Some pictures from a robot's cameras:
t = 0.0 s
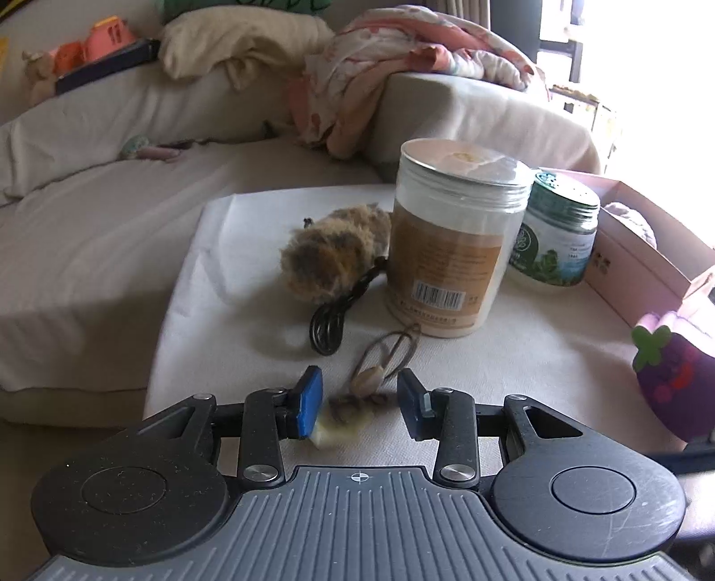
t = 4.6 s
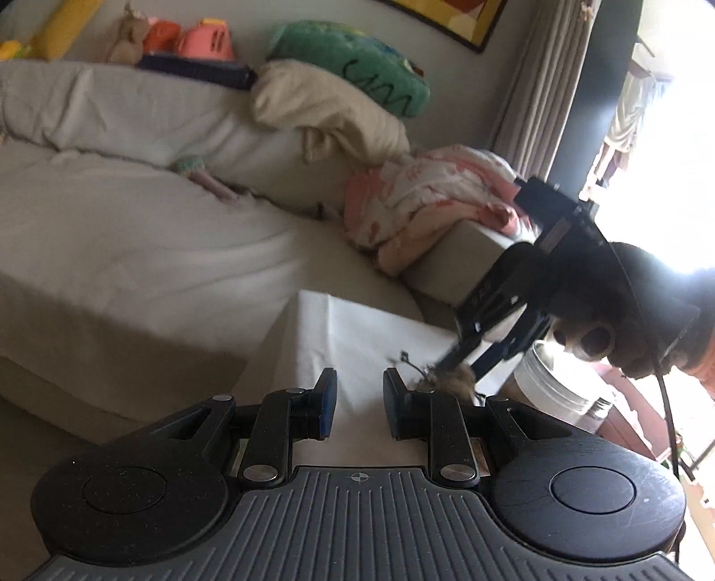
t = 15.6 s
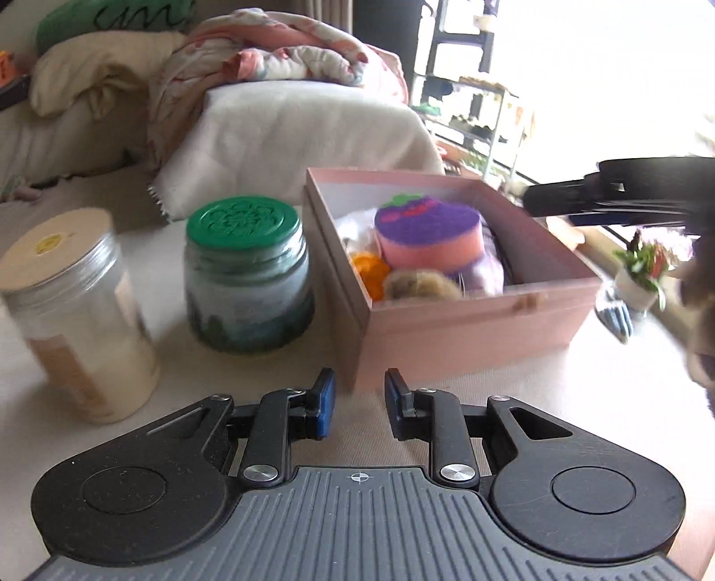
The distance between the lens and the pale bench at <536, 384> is 20.8cm.
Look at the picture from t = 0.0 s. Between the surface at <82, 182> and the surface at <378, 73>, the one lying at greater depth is the surface at <82, 182>.
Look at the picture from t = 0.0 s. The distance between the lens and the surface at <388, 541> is 4.3cm.
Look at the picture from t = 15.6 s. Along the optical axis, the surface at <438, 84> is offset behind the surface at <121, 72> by 155.7cm.
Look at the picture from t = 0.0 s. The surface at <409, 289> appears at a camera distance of 18.6cm.
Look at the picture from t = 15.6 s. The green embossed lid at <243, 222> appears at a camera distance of 16.9cm.
